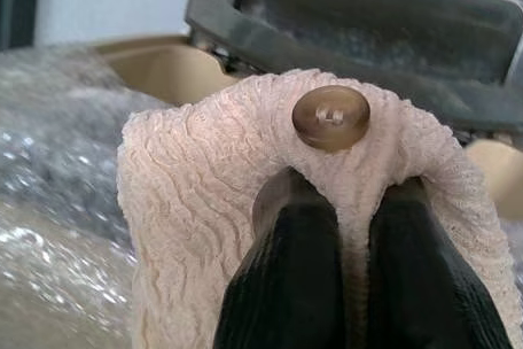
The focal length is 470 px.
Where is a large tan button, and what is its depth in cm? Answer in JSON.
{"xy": [330, 116], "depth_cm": 8.3}
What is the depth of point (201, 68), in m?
0.559
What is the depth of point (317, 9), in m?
0.538
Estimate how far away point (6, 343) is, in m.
0.215
